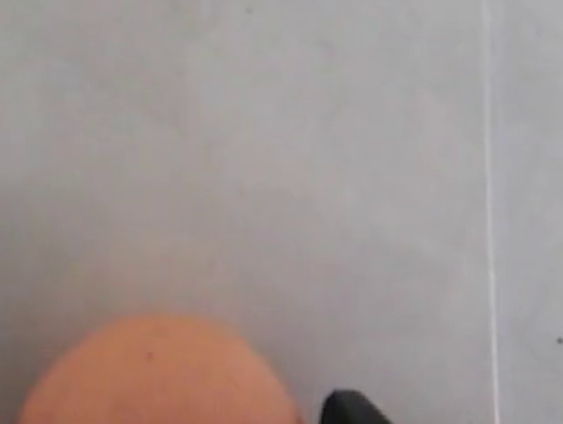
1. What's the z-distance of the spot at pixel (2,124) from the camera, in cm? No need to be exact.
12 centimetres from the camera.
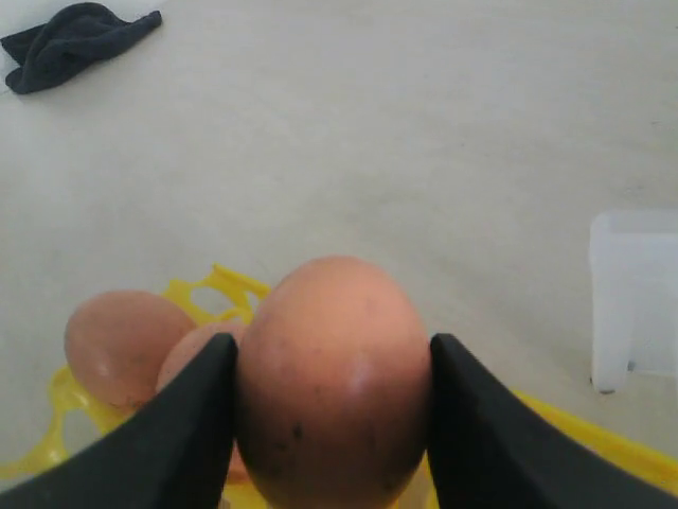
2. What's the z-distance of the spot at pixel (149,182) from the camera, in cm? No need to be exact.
40 centimetres from the camera.
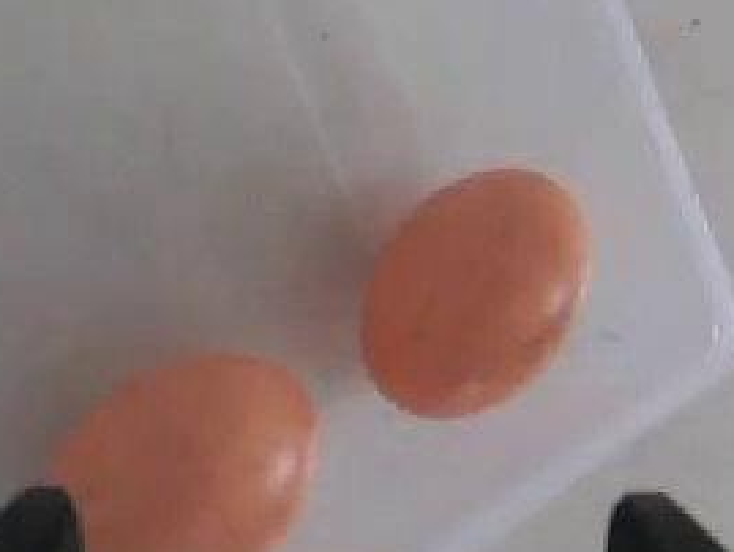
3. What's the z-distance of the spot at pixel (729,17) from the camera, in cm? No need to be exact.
35 centimetres from the camera.
